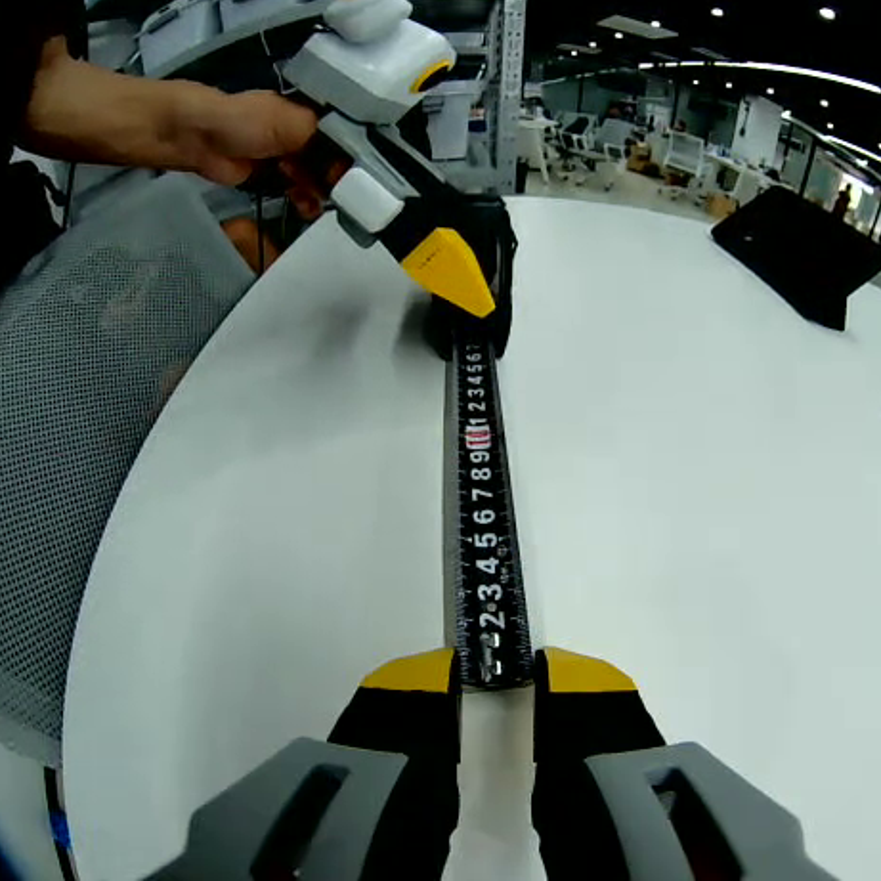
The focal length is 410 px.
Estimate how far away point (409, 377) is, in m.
0.221
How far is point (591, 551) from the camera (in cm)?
15.7
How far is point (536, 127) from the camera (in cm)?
284.6
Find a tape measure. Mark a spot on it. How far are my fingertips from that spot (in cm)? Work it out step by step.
Where the fingertips would meet: pixel (511, 636), depth ≈ 12.5 cm
Tape measure: pixel (492, 643), depth ≈ 11.3 cm
Forward = object depth − fingertip depth = 11.3 − 12.5 = -1.2 cm
Right of the fingertips ≈ -0.6 cm
Down from the fingertips ≈ -0.4 cm
Distance = √(forward² + right² + down²) = √((-1.2)² + (-0.6)² + (-0.4)²) = 1.4 cm
